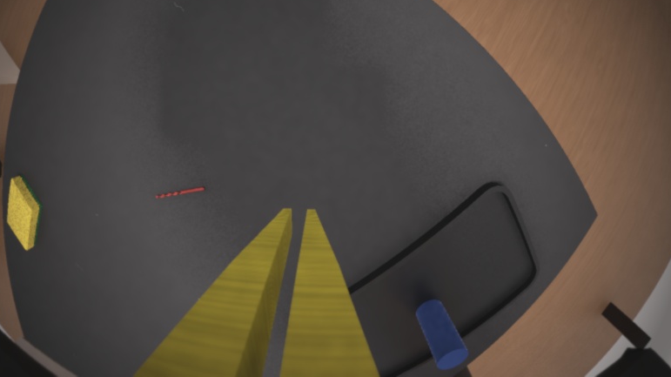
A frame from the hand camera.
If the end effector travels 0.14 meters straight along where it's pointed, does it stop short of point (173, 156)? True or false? False
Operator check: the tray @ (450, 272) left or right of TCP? Right
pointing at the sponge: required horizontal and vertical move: 0.419 meters left, then 0.056 meters down
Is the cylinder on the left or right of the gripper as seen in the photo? Right
